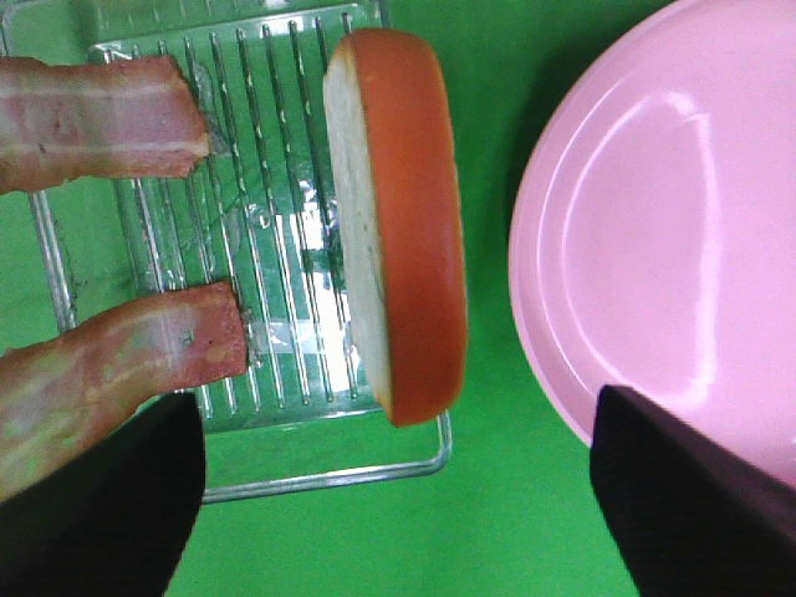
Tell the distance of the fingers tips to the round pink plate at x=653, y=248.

Around 7in

